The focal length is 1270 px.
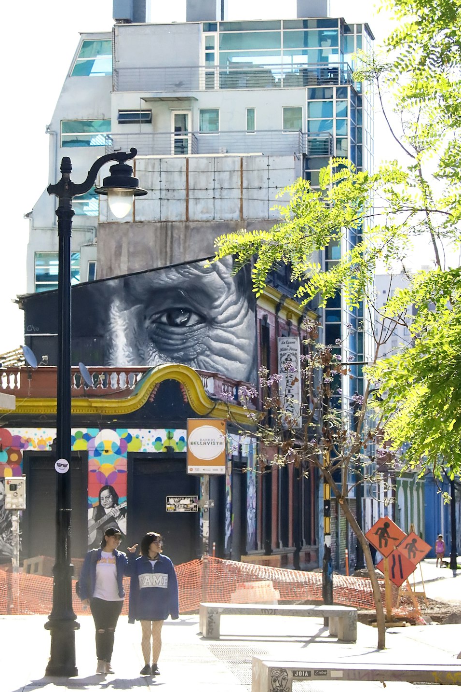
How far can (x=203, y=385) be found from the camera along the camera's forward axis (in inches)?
1314

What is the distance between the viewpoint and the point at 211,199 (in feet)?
163

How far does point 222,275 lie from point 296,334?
7490 mm

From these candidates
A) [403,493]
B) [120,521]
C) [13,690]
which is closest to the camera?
[13,690]

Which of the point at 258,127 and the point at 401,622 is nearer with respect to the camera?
the point at 401,622

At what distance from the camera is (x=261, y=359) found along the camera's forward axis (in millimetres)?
40657

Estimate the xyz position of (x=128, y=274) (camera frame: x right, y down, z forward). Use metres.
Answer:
(-3.13, -2.19, 38.75)

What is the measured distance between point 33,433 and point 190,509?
8.34 metres

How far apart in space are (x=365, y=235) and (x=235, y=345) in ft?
84.4

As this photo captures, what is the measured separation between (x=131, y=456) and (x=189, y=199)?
1986cm

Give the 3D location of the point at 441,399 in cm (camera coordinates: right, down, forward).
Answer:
(182, 46, 1095)

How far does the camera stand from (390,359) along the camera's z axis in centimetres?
1136

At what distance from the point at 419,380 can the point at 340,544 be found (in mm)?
41899

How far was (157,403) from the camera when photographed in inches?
1280

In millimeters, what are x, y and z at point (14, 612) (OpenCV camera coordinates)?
(-4131, 5088, 24223)

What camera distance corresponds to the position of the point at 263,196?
4974cm

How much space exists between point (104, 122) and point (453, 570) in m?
26.1

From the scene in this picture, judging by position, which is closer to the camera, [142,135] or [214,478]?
[214,478]

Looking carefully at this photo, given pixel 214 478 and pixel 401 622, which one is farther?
pixel 214 478

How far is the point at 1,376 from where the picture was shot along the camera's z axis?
3209 centimetres

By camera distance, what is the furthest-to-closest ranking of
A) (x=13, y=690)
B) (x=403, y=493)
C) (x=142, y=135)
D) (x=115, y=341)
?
1. (x=403, y=493)
2. (x=142, y=135)
3. (x=115, y=341)
4. (x=13, y=690)

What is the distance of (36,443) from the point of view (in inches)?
1268

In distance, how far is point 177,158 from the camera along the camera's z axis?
50834 millimetres
